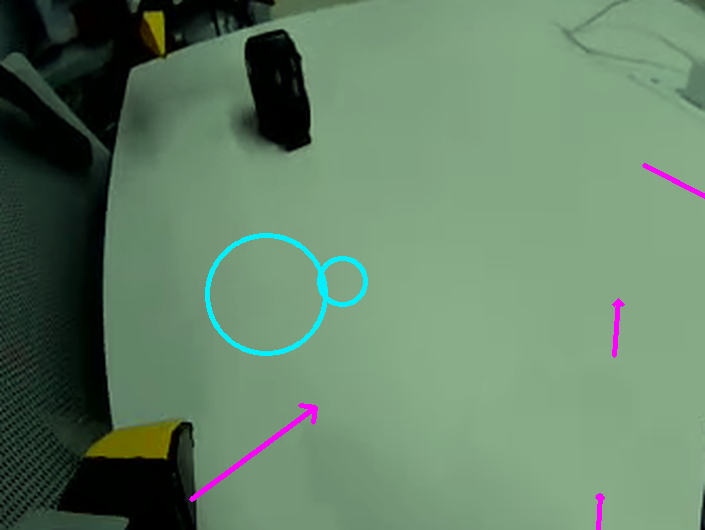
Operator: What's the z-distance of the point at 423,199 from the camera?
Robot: Depth: 11.9 in.
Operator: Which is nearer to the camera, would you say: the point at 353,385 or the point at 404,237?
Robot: Closer: the point at 353,385
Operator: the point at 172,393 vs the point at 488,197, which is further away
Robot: That would be the point at 488,197.
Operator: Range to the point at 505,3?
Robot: 22.0 in or so.
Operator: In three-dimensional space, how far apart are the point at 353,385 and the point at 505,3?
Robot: 23.8 in or so.
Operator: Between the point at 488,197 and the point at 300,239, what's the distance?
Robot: Somewhere around 5.2 in.
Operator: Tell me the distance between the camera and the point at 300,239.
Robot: I'd say 11.6 in.
